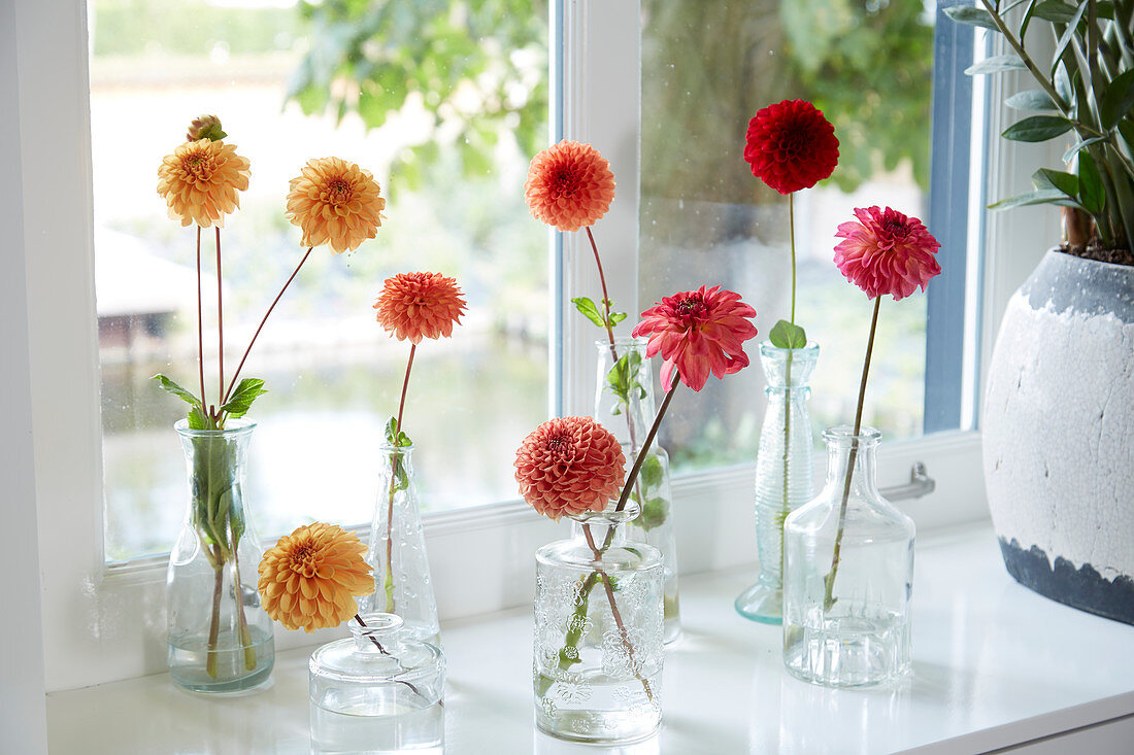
Teleop here, how wide is the pink dahlia near (699, 335) so I can set the jaws in metres?
0.08

longest dimension the flower stem near (851, 466)
Report lengths in metres.
0.22

Need the glass vase near (654, 476)'s length. Report lengths in metres.
0.22

Distance of the pink dahlia near (699, 335) from the lens in metres?
1.09

